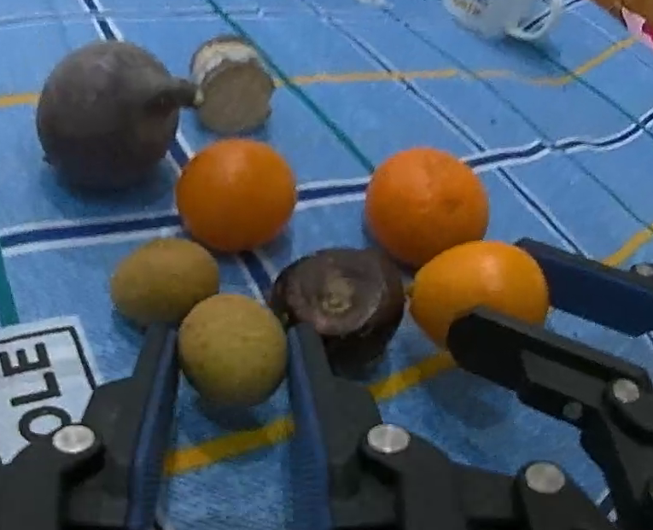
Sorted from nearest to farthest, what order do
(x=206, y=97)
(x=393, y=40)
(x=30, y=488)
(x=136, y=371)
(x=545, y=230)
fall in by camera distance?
1. (x=30, y=488)
2. (x=136, y=371)
3. (x=206, y=97)
4. (x=545, y=230)
5. (x=393, y=40)

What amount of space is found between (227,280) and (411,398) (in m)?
0.07

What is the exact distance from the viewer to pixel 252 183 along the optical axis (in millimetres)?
155

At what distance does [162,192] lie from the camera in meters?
0.17

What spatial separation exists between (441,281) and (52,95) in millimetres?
128

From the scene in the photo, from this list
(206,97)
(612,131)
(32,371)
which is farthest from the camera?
(612,131)

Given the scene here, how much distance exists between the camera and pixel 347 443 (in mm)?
84

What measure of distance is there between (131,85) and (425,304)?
0.352 feet

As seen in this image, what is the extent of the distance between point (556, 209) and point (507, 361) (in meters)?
0.15

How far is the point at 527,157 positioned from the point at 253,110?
161 millimetres

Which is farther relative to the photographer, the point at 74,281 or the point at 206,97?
the point at 206,97

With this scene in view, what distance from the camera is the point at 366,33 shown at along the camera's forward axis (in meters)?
0.33

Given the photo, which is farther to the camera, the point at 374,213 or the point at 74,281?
the point at 374,213

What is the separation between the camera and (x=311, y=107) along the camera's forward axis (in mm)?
242

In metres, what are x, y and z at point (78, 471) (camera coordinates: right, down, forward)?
(-0.037, 0.033, 0.070)

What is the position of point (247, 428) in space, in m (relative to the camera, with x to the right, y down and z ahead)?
(-0.019, 0.043, 0.131)

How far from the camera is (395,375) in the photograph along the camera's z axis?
158mm

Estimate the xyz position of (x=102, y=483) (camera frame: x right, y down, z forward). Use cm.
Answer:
(-3.3, 3.5, 7.1)

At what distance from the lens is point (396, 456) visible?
0.262 feet

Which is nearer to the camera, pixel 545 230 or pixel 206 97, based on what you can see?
pixel 206 97

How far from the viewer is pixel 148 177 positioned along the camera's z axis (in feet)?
0.58

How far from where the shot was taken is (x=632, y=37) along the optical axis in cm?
43.6

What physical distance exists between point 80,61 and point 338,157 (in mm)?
116
